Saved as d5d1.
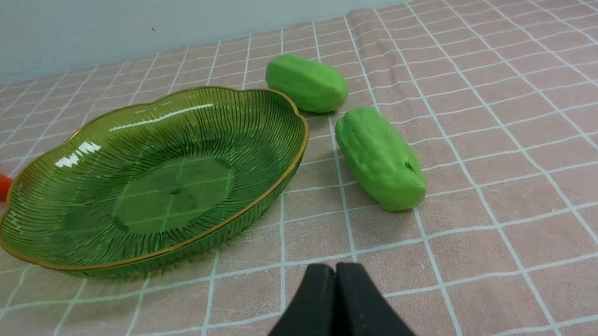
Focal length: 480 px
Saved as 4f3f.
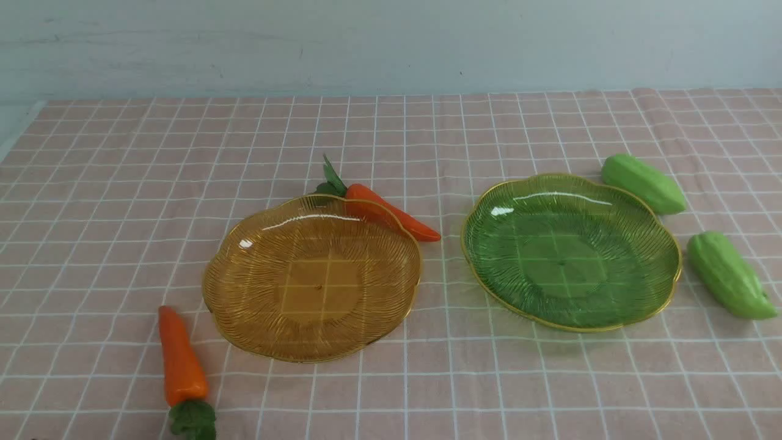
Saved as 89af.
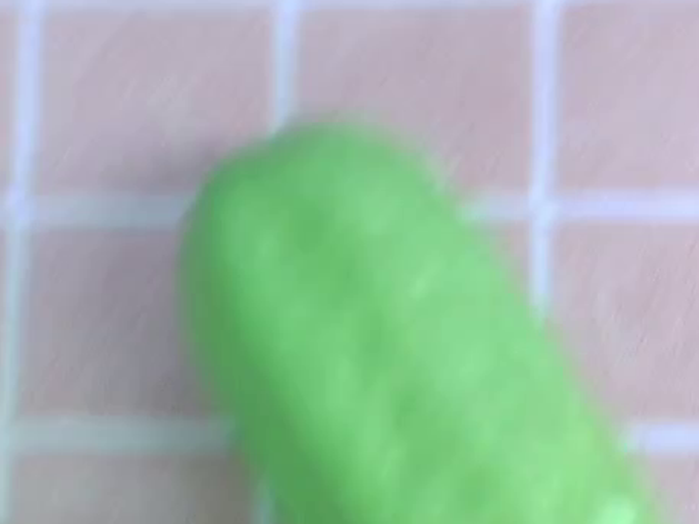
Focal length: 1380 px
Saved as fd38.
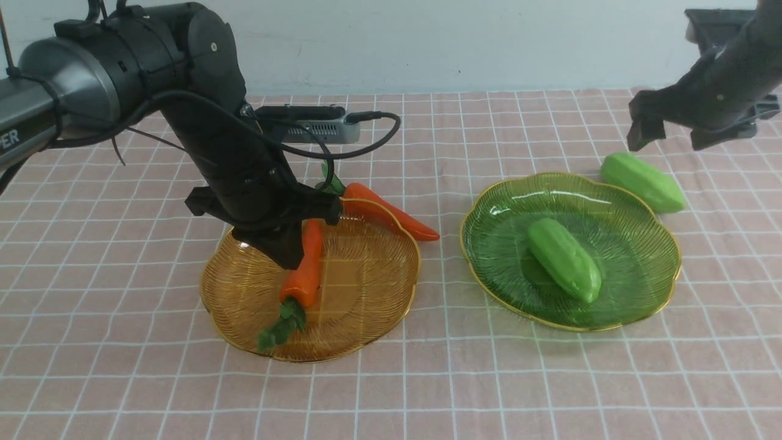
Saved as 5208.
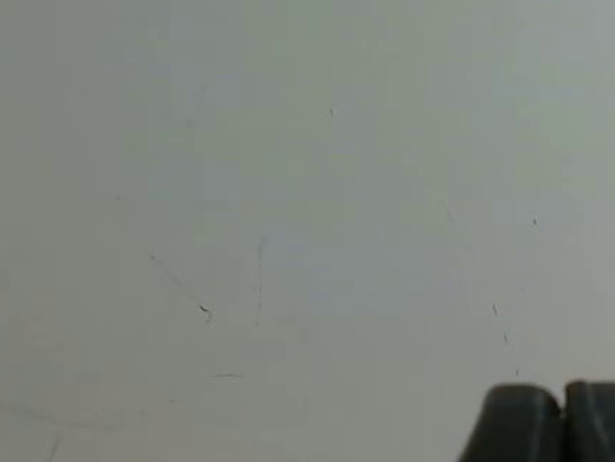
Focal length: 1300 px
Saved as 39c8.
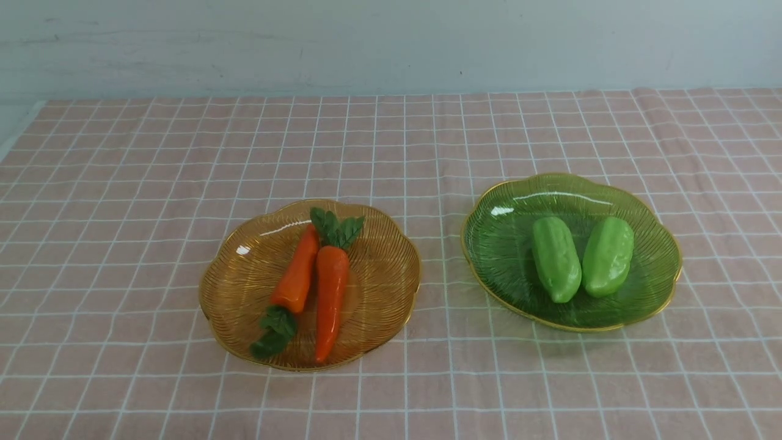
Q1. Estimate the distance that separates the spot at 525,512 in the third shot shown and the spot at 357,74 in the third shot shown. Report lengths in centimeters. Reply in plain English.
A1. The spot at 525,512 in the third shot shown and the spot at 357,74 in the third shot shown are 9.0 centimetres apart.

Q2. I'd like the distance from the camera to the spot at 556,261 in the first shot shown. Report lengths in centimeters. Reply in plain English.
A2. In camera coordinates, the spot at 556,261 in the first shot shown has a depth of 27.9 centimetres.

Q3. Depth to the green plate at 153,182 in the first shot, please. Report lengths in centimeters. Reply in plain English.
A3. The green plate at 153,182 in the first shot sits 44.5 centimetres from the camera.

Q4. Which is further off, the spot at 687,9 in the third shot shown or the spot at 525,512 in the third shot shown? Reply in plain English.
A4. Between the spot at 525,512 in the third shot shown and the spot at 687,9 in the third shot shown, the one that lies farther from the camera is the spot at 687,9 in the third shot shown.

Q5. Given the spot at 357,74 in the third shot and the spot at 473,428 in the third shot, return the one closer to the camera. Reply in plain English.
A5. Comparing the spot at 357,74 in the third shot with the spot at 473,428 in the third shot, the nearer to the camera is the spot at 473,428 in the third shot.

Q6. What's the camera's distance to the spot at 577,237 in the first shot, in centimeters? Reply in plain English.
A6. In camera coordinates, the spot at 577,237 in the first shot has a depth of 29.0 centimetres.

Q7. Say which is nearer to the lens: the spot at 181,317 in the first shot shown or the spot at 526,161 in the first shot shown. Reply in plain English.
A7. Between the spot at 181,317 in the first shot shown and the spot at 526,161 in the first shot shown, the one more in the foreground is the spot at 181,317 in the first shot shown.

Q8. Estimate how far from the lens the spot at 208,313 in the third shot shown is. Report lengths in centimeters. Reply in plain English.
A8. The distance from the camera to the spot at 208,313 in the third shot shown is 23.6 centimetres.

